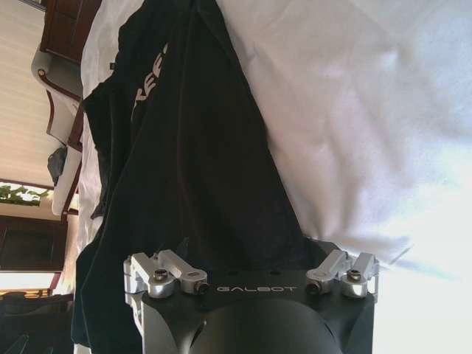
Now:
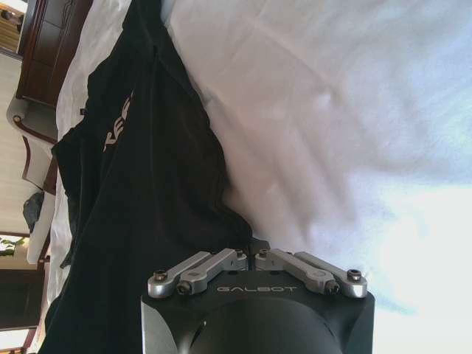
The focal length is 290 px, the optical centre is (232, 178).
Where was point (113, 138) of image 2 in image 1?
[143, 94]
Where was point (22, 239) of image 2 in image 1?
[47, 191]
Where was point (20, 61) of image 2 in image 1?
[43, 12]
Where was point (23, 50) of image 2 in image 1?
[46, 1]
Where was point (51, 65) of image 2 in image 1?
[75, 17]
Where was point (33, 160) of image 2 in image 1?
[57, 115]
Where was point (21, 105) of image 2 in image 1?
[45, 59]
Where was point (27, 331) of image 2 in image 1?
[53, 275]
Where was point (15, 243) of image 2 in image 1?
[40, 194]
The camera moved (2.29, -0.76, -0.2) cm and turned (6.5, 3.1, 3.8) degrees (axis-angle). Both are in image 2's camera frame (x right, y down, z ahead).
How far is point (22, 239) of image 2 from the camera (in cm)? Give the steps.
Same point in image 1: (47, 191)
Lens distortion: small
With the camera's turn undone = (47, 191) rotated by (-6.5, -3.1, -3.8) degrees = (24, 239)
Parallax in x = 24 − 22 = 2 px, too small to triangulate
Depth ≈ 402.0 cm
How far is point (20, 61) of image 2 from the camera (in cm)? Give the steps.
Same point in image 1: (43, 12)
Lens distortion: small
With the camera's turn undone = (43, 12) rotated by (-6.5, -3.1, -3.8) degrees = (21, 61)
Parallax in x = 21 − 20 = 1 px, too small to triangulate
Depth ≈ 287.6 cm
